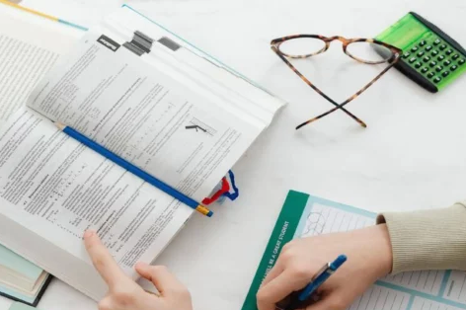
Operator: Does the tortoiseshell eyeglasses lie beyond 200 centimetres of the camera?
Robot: no
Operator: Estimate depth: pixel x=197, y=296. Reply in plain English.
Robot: The camera's distance to pixel x=197, y=296 comes out to 107.5 centimetres.
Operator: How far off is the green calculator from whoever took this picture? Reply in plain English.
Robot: From where the picture was taken, the green calculator is about 115.9 centimetres away.
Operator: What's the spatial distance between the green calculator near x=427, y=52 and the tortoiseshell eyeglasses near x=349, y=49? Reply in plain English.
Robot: The real-world distance between the green calculator near x=427, y=52 and the tortoiseshell eyeglasses near x=349, y=49 is approximately 8.5 centimetres.
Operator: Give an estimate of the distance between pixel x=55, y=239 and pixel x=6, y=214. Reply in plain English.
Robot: Taking depth into account, pixel x=55, y=239 and pixel x=6, y=214 are 5.9 centimetres apart.
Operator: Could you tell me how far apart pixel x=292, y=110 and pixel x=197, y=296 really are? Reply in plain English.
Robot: In the real scene, pixel x=292, y=110 and pixel x=197, y=296 are separated by 23.9 centimetres, point to point.
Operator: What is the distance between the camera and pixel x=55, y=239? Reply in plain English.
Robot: The distance between the lens and pixel x=55, y=239 is 107.5 centimetres.
